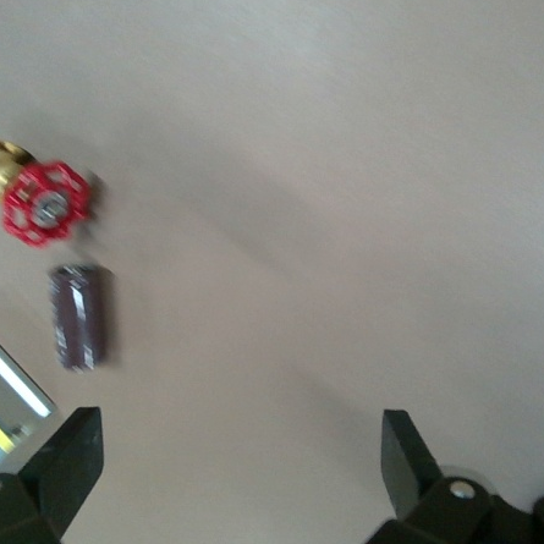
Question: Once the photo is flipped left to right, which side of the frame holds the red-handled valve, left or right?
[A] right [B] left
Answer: [A] right

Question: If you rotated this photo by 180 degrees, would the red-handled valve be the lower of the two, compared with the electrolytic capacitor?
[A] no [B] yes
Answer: [B] yes

